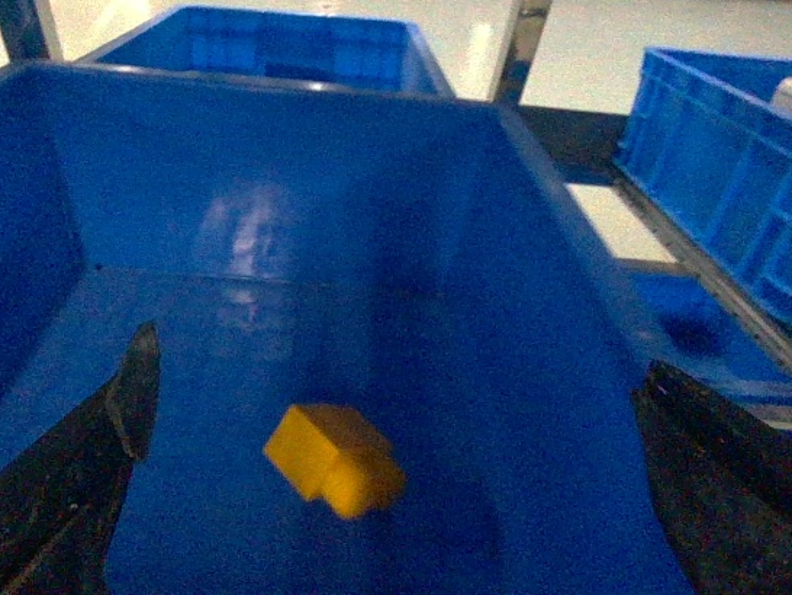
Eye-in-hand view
### The orange-yellow block at pixel (325, 449) is the target. Does the big blue plastic tub at pixel (388, 254) need to go farther from the camera or closer to it to reach it? Answer with one word.
closer

### Is the end effector's horizontal position to the left of the orange-yellow block at pixel (325, 449)? Yes or no?
no

### With this view, which vertical direction should the gripper go to line up with the orange-yellow block at pixel (325, 449)?
down

### Assuming the orange-yellow block at pixel (325, 449) stays put, should the big blue plastic tub at pixel (388, 254) be carried down or up in the picture to reach it?
down

